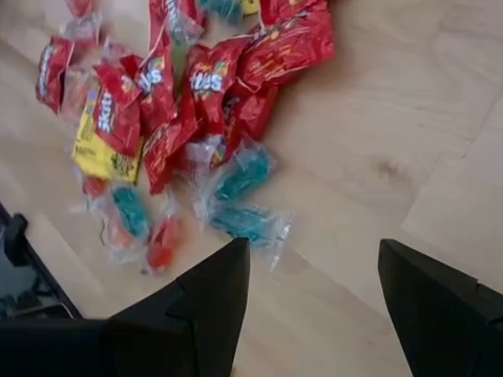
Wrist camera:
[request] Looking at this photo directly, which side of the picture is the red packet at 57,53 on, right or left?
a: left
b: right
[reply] a
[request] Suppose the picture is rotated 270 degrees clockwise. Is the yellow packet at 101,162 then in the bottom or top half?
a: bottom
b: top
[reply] a
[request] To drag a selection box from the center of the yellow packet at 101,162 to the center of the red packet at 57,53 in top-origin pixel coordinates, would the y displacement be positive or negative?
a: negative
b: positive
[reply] a
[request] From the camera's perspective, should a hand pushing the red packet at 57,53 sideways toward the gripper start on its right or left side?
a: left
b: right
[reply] a
